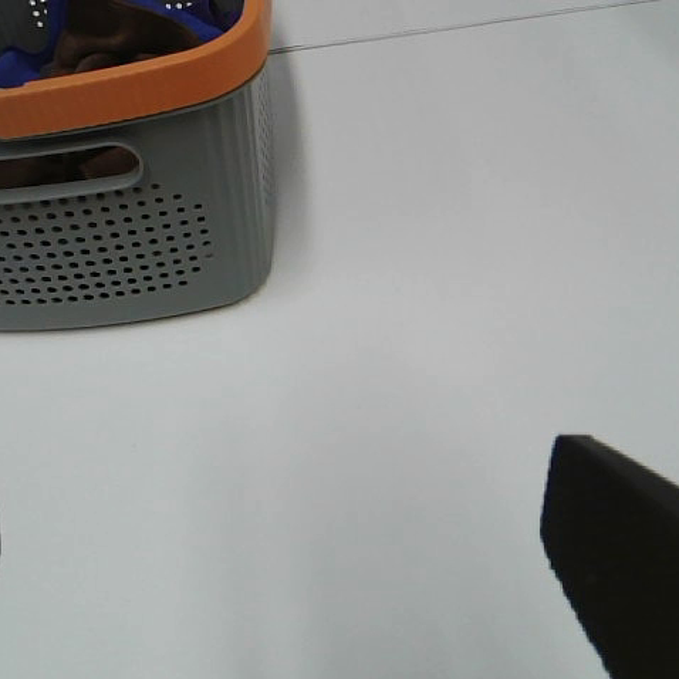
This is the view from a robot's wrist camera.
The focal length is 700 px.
the grey basket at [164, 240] left or right of hand: left
the grey basket distance from viewpoint (meters): 0.420
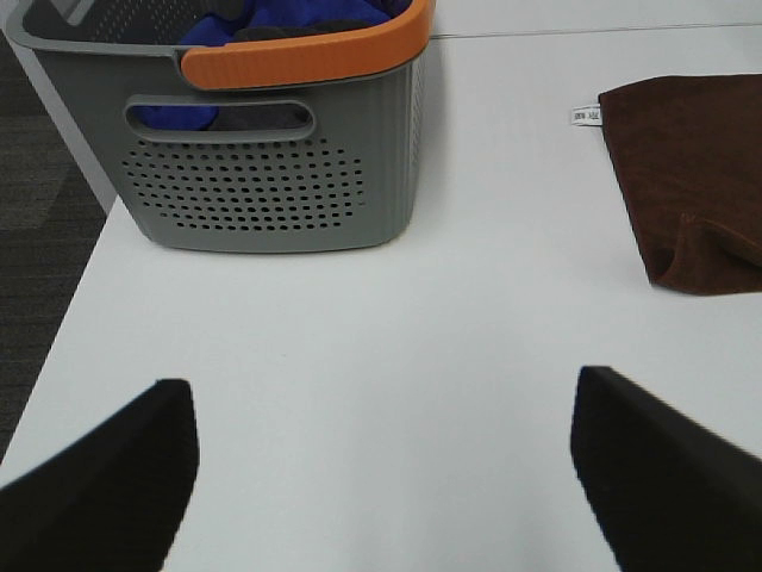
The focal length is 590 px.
the grey basket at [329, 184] left or right of hand: left
the grey basket distance from viewpoint (meters): 0.418
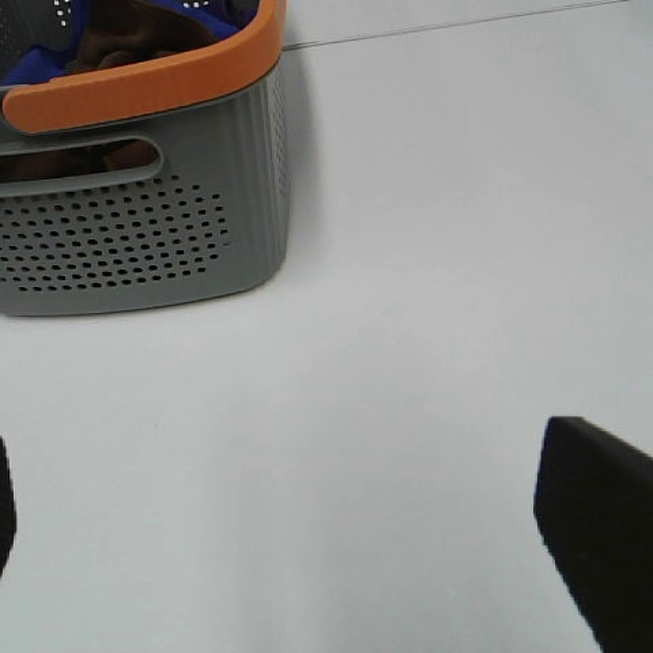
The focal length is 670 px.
the grey basket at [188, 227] left or right of hand: left
the grey basket distance from viewpoint (meters): 0.420
